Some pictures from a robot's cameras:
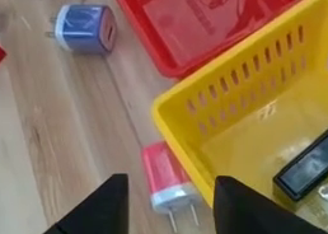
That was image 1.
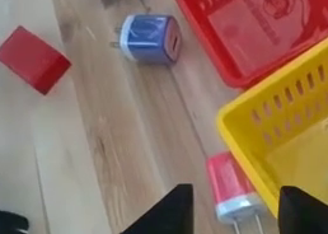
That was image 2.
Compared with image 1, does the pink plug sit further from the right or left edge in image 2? left
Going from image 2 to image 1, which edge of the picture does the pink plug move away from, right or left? right
